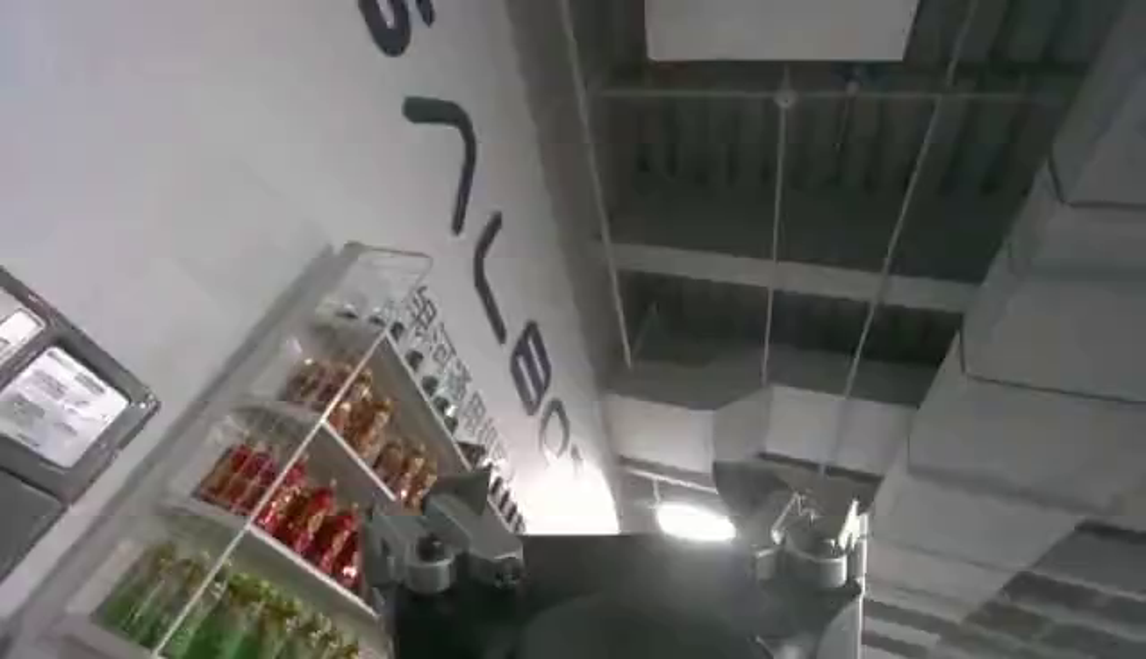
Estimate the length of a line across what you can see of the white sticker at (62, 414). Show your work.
True size ≈ 9.9 cm
Edge pixels: (18, 374), (91, 442)
Size in the image = √((91 - 18)² + (442 - 374)²) = 100 px
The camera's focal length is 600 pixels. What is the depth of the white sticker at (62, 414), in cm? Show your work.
Depth = focal length · true size / size in the image = 600 · 9.9 / 100 = 59.4 cm
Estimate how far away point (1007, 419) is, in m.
3.488
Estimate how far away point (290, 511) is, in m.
1.734
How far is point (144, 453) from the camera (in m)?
1.550
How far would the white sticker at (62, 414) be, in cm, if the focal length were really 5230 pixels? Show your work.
Depth = focal length · true size / size in the image = 5230 · 9.9 / 100 = 517.8 cm
